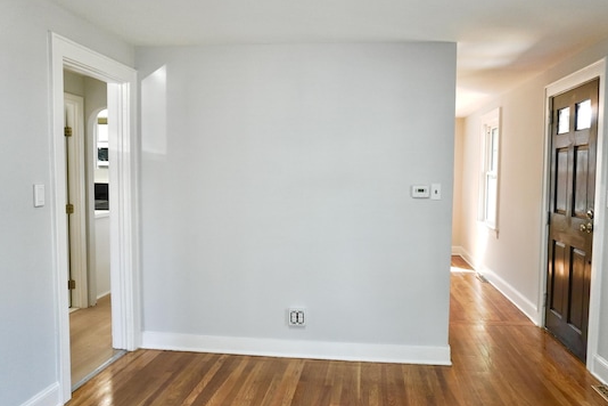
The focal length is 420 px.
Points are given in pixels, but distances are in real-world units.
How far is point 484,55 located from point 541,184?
4.48ft

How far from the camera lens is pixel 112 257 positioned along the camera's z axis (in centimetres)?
328

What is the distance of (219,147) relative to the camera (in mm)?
3236

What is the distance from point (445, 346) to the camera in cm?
308

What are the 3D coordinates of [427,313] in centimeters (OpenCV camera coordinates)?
(93, 83, 310)

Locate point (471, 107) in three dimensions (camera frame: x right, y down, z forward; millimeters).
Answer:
(2457, -1388, 6017)

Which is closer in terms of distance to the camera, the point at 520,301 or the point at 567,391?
the point at 567,391

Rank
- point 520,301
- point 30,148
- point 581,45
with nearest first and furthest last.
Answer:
point 30,148
point 581,45
point 520,301

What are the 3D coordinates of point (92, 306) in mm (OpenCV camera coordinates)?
(-2188, 1070, 4400)

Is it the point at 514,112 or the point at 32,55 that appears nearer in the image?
the point at 32,55

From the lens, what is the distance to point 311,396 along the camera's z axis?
2.64 metres

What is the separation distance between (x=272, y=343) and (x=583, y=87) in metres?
3.09

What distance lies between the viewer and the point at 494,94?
5.02 metres

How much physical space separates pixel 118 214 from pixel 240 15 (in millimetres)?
1747

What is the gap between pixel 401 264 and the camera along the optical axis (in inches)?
122

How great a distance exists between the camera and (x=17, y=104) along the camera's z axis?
2227 mm

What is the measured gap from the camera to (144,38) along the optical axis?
10.1 feet

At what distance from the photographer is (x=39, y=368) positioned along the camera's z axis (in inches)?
94.5

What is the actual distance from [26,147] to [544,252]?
405cm

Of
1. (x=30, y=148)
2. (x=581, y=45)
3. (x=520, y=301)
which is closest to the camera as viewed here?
(x=30, y=148)

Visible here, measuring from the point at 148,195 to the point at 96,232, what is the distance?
158cm

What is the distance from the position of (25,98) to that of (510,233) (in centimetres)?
458

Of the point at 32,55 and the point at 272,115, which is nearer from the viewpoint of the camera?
the point at 32,55
